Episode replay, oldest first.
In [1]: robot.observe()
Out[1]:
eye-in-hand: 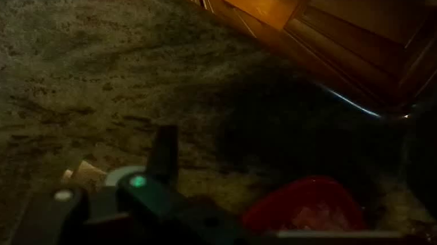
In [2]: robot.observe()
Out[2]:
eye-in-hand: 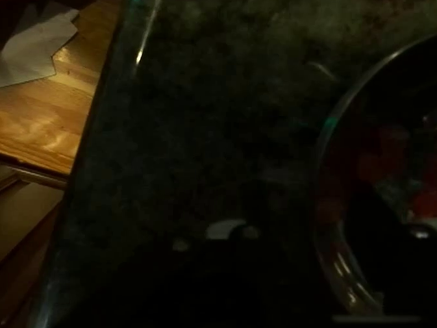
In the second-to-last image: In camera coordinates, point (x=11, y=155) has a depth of 499 millimeters.
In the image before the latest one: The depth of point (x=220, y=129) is 505 millimeters.
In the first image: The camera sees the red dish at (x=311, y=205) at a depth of 532 millimeters.
